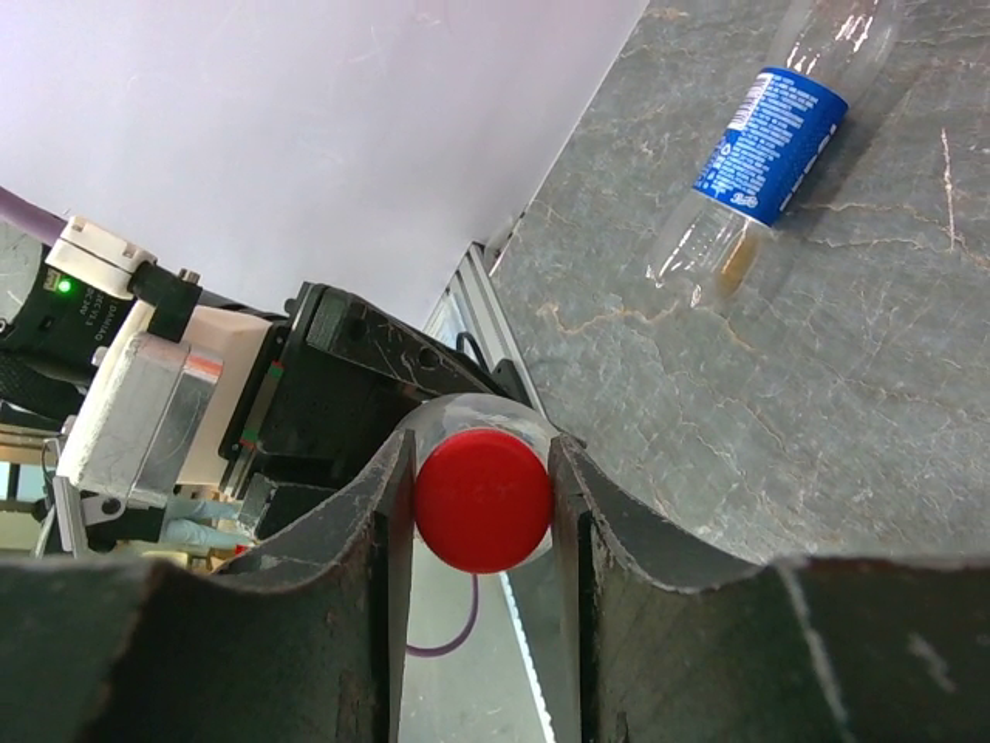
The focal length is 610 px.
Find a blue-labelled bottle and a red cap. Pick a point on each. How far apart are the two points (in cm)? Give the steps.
Blue-labelled bottle: pixel (829, 50), depth ≈ 33.9 cm
Red cap: pixel (483, 503), depth ≈ 13.2 cm
Difference in the image plane ≈ 28.6 cm
Depth difference = 33.9 - 13.2 = 20.7 cm
Total distance = √(difference in the image plane² + depth difference²) = √(28.6² + 20.7²) = 35.3 cm
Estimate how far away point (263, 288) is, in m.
0.753
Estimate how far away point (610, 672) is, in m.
0.076
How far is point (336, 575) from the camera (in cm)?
6.9
